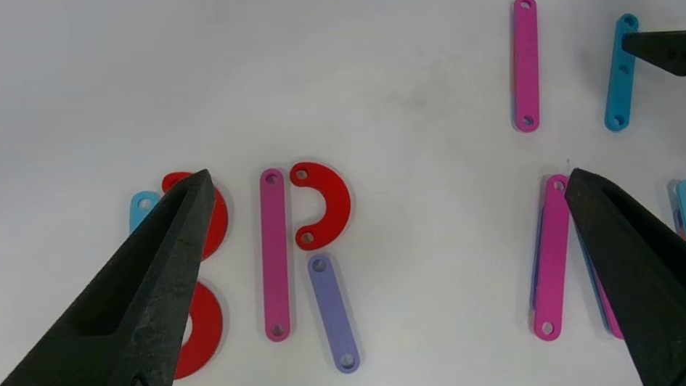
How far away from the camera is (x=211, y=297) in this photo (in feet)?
1.106

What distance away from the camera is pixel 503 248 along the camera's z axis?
1.191 ft

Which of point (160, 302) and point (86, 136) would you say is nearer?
point (160, 302)

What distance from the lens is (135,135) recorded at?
1.240ft

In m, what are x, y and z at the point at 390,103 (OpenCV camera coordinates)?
(0.041, -0.075, 0.396)

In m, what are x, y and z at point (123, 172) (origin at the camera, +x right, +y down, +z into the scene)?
(-0.170, -0.016, 0.369)

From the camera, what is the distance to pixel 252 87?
0.395 m

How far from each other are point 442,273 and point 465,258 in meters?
0.022

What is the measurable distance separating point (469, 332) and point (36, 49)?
417 millimetres

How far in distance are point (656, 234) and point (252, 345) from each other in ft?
0.956

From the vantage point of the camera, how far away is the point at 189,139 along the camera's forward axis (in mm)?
379

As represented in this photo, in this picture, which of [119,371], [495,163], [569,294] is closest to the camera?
[119,371]

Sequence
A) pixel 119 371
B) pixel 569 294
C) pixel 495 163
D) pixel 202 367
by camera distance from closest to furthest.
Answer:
1. pixel 119 371
2. pixel 202 367
3. pixel 569 294
4. pixel 495 163

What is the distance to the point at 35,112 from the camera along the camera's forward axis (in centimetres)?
38.0

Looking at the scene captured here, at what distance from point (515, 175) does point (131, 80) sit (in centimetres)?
32.6

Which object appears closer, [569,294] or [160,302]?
[160,302]

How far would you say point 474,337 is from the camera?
0.343 metres

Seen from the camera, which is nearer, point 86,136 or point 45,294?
point 45,294

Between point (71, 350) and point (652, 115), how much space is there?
1.529 ft

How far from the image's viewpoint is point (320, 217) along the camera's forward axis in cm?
36.5

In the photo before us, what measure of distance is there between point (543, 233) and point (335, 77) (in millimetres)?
211

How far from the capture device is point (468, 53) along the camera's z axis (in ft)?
1.357

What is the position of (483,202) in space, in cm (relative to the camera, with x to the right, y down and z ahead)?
(11.4, 0.8, 37.3)
